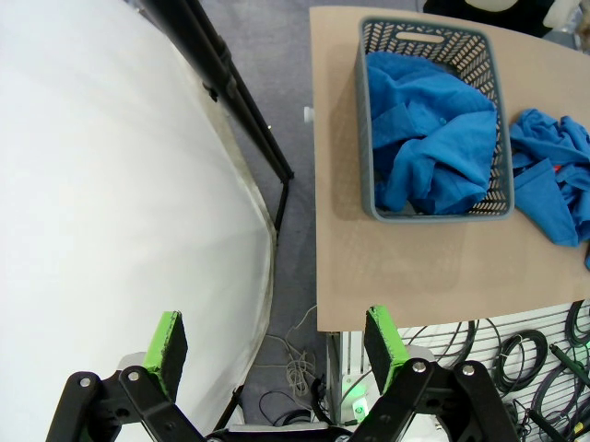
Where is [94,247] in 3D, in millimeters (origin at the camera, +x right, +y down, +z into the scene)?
(-262, 31, 384)

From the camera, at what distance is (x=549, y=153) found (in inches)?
18.13

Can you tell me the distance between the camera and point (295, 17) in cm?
139.2

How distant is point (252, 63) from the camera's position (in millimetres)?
1410

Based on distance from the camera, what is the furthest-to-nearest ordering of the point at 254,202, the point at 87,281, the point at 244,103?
the point at 254,202 → the point at 244,103 → the point at 87,281

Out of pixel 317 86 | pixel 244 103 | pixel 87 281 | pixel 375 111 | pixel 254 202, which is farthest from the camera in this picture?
pixel 254 202

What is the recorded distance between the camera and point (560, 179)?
468mm

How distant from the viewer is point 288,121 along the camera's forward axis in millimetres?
1412

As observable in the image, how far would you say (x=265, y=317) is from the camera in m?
1.425

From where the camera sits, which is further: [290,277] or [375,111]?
[290,277]

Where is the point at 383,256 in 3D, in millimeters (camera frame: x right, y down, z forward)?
(148, 56, 547)

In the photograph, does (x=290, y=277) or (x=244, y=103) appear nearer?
(x=244, y=103)

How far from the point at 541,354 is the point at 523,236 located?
1.385 ft

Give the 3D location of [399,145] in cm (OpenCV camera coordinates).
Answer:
(15.7, -11.7, 47.5)

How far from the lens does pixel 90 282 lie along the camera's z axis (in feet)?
1.199

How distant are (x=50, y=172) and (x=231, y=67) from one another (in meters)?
0.248

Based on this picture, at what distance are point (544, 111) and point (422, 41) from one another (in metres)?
0.324

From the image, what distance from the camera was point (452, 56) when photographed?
1.646ft

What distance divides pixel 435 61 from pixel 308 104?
928mm

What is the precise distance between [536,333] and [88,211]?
99.3 centimetres

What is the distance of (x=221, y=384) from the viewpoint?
43.57 inches

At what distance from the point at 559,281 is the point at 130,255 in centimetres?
81.1

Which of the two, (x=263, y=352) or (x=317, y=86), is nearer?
(x=317, y=86)
